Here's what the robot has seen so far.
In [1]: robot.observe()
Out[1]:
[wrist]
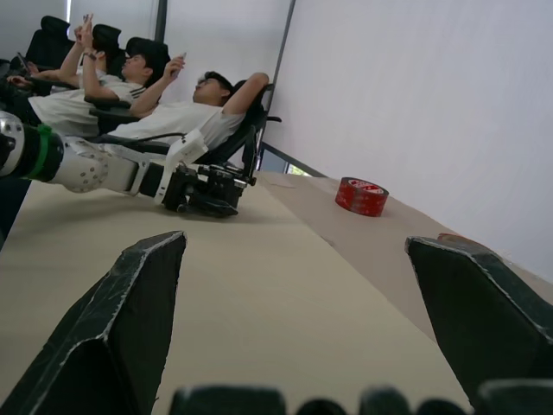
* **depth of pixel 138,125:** 129.8 cm.
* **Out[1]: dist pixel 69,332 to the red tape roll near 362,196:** 67.1 cm.
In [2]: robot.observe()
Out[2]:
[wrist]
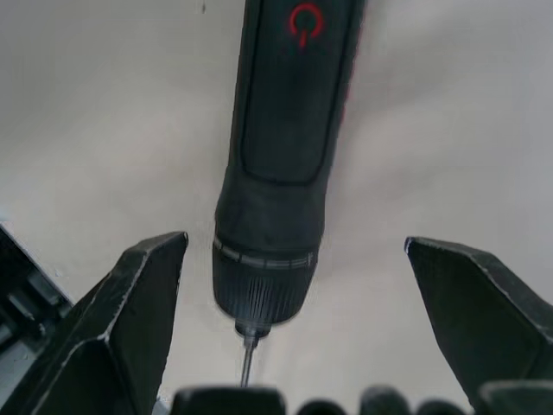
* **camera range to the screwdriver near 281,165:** 10.4 cm.
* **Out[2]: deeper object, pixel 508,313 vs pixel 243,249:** Pixel 243,249.
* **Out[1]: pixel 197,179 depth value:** 48.5 cm.
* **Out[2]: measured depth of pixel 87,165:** 14.0 cm.
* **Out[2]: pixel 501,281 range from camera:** 6.8 cm.
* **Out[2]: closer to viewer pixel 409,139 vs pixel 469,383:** Pixel 469,383.
